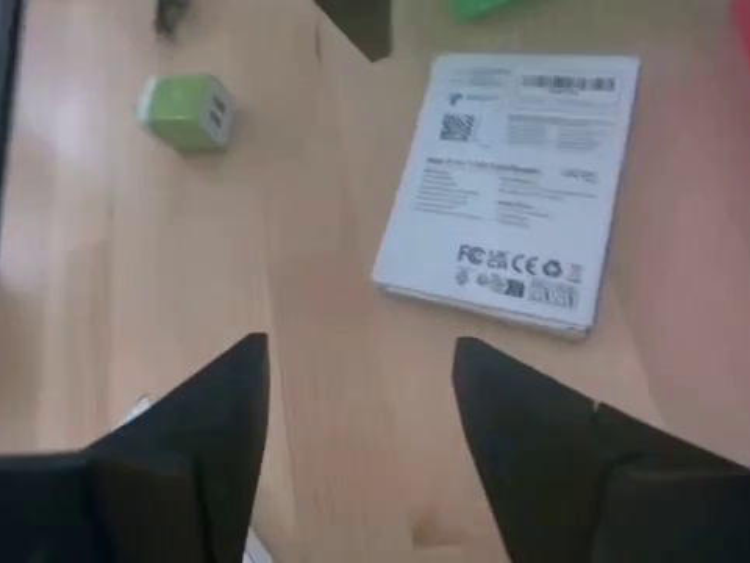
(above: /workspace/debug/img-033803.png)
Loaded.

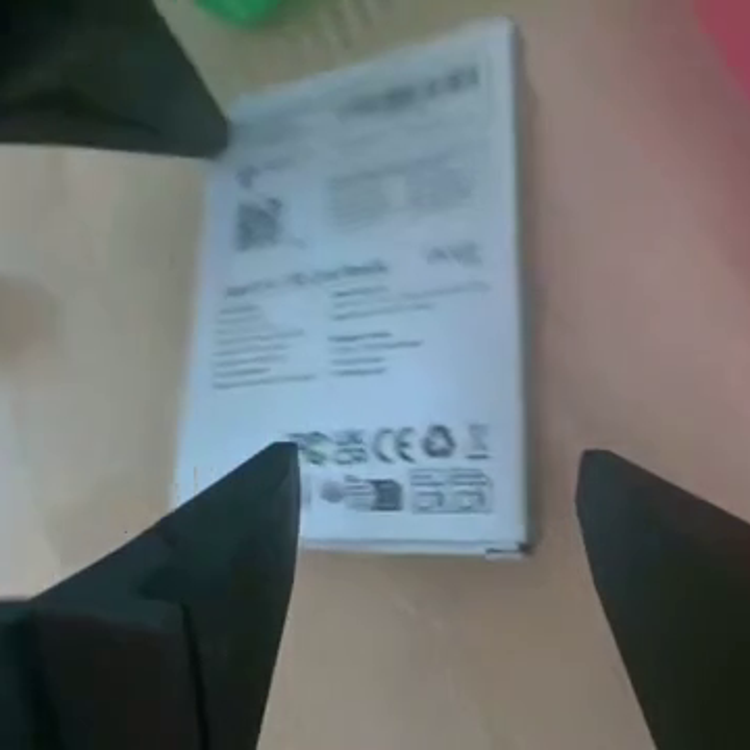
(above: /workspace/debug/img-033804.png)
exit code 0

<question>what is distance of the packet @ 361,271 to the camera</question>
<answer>15.2 cm.</answer>
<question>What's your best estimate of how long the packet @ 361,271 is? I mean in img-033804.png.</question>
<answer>11.4 cm.</answer>
